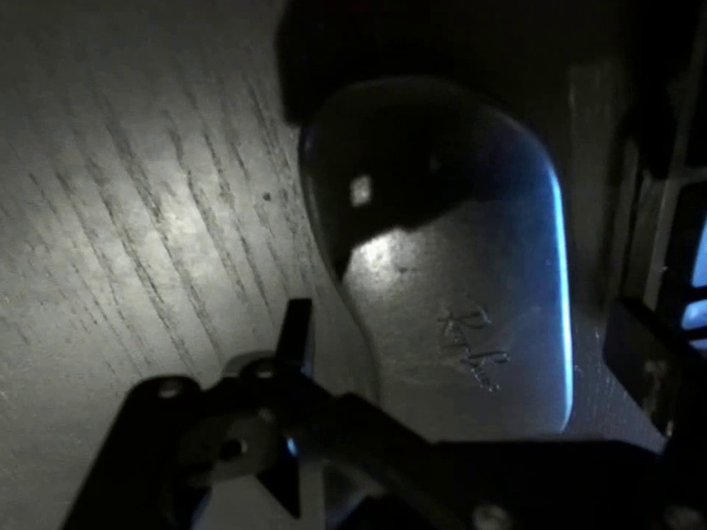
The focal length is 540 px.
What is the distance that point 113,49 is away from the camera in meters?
0.160

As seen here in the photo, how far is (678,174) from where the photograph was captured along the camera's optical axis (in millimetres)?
171

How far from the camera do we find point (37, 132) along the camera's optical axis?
0.172m

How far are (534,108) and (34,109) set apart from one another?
0.158 m

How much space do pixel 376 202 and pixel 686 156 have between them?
99 millimetres

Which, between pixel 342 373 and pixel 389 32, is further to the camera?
pixel 342 373

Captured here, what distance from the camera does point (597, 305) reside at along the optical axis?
222 millimetres

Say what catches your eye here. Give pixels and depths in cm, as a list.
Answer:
- eyeglass case (455,294): 17.7 cm

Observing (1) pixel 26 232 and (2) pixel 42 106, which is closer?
(2) pixel 42 106

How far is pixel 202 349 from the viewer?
22.2 centimetres

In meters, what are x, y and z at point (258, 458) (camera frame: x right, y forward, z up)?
(-0.020, 0.116, -0.042)

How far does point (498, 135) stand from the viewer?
0.489 feet

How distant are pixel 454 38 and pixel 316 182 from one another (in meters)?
0.061

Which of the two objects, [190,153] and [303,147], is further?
[190,153]

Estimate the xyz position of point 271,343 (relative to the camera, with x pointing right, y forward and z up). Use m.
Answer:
(-0.034, 0.224, -0.032)

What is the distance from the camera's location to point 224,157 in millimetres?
180

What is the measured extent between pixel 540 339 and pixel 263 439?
0.369ft

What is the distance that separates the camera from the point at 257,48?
0.162 m
